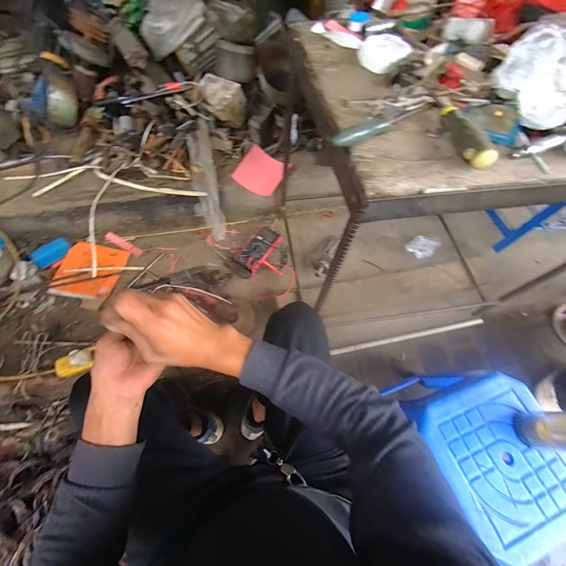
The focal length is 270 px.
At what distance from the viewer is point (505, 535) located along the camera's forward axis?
0.456 meters

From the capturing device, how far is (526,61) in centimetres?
35.4

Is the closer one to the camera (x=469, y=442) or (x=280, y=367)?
(x=280, y=367)

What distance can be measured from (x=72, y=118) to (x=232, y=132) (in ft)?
2.037

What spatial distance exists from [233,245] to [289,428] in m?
0.709

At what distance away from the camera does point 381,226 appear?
3.650 feet

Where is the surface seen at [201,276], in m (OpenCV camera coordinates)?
(-0.291, -0.024, 0.954)

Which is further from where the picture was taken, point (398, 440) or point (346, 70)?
point (346, 70)

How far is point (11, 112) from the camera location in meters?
0.950

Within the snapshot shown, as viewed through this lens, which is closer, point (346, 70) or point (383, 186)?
point (383, 186)

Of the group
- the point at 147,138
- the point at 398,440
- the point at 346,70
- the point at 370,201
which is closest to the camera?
the point at 398,440

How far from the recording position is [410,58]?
44.7cm

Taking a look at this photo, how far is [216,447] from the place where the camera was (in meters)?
0.893

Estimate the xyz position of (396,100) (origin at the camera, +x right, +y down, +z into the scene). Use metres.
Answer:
(0.182, -0.292, 0.426)

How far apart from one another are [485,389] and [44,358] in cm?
120.8

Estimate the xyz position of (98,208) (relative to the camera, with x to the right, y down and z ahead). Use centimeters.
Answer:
(-62.7, -25.4, 91.0)

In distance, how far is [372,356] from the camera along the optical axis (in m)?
1.052

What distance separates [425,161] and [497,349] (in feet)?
3.751

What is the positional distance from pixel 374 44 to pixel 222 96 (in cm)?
60.0

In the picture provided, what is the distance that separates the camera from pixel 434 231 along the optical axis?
108.5 cm

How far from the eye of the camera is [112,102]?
0.977m

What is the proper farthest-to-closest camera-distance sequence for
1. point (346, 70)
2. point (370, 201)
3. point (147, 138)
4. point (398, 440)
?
1. point (147, 138)
2. point (346, 70)
3. point (370, 201)
4. point (398, 440)

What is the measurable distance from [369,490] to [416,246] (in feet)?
3.210
